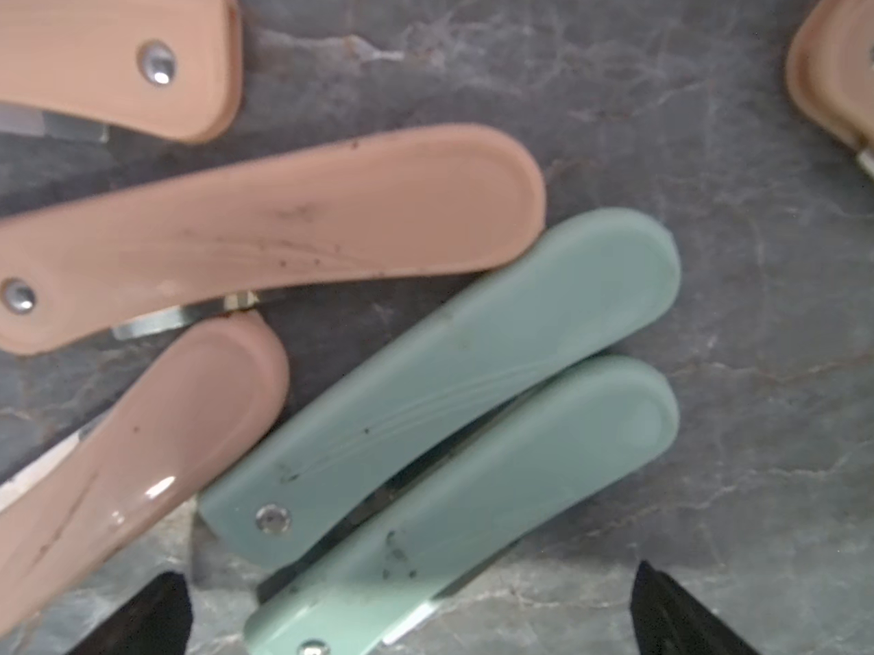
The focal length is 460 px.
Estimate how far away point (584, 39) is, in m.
0.079
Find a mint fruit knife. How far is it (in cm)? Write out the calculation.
Position in the image: (593, 425)
Opposite edges: (425, 471), (487, 559)
Apparent size = √((487 − 425)² + (559 − 471)²) = 108 px
Real size ≈ 2.0 cm
Depth = focal length × real size ÷ apparent size = 460 × 2.0 ÷ 108 = 8.5 cm
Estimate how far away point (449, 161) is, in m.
0.074
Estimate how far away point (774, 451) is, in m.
0.099
